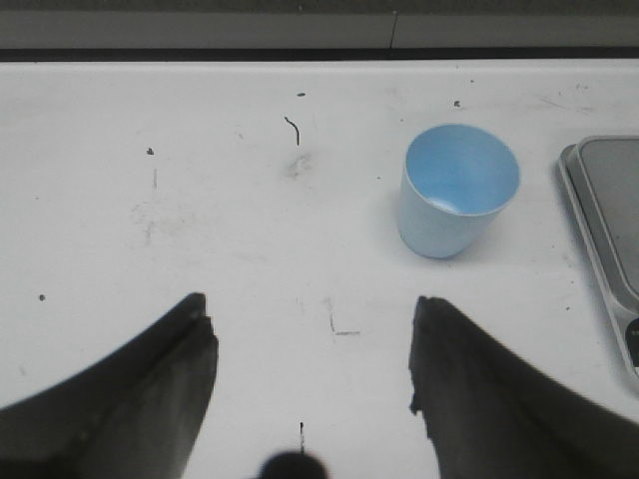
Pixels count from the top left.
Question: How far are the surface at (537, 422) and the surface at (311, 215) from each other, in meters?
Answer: 0.327 m

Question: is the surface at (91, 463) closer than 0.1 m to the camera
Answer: Yep

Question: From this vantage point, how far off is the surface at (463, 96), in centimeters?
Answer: 46.6 cm

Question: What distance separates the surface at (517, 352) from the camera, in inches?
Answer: 13.4 in

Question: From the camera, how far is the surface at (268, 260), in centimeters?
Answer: 36.9 cm

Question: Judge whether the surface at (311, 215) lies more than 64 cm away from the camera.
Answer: Nope

